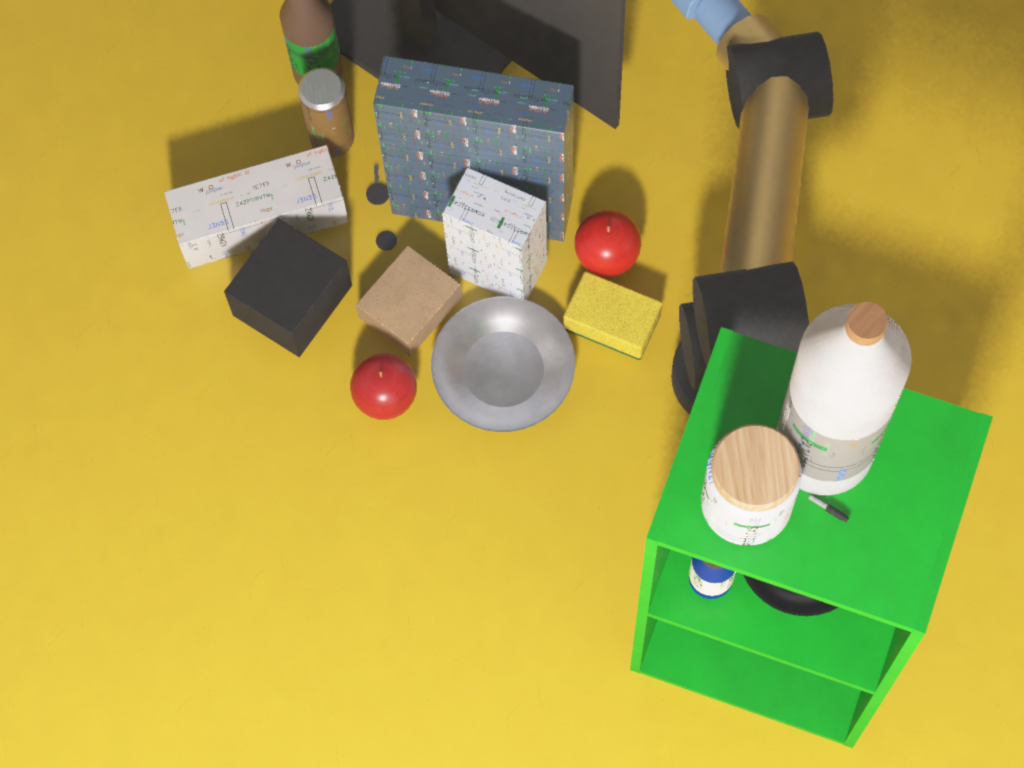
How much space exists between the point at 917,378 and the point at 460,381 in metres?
0.516

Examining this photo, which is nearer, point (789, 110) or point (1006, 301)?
point (789, 110)

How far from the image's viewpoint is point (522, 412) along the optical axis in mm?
2606

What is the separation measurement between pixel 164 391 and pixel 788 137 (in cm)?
76.0

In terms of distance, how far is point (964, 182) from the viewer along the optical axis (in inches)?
106.28

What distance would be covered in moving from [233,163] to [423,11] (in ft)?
0.950

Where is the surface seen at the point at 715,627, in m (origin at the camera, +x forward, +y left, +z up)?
(2.253, -0.198, -0.237)

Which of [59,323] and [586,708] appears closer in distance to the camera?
[586,708]

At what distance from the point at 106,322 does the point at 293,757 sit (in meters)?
0.553

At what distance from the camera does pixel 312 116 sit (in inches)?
103.38

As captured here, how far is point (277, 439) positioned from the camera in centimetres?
261.2

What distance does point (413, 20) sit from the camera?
2.689m

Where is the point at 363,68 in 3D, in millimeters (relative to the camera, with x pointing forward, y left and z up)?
(2760, 177, 375)

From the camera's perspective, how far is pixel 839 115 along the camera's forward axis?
8.962 feet

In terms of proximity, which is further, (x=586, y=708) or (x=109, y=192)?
(x=109, y=192)

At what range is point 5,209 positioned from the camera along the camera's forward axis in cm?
271.4

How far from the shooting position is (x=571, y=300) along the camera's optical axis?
2.619m
